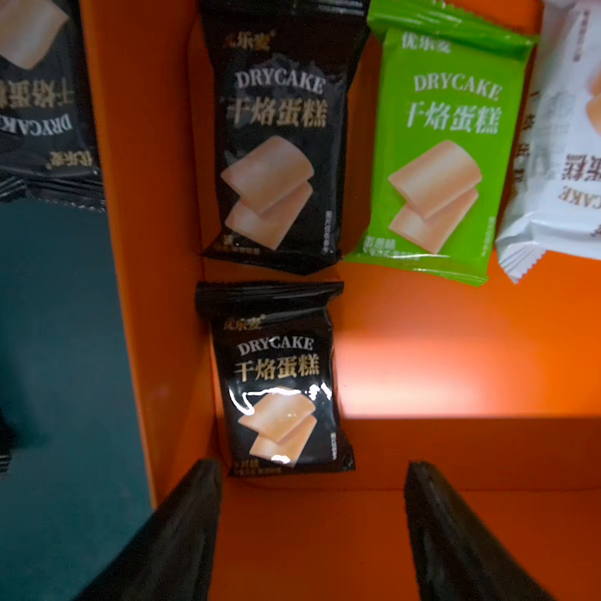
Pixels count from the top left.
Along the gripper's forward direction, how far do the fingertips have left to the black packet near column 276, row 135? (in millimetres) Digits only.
52
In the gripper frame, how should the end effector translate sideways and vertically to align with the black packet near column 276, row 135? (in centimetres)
1.2 to the left, then 8.1 up
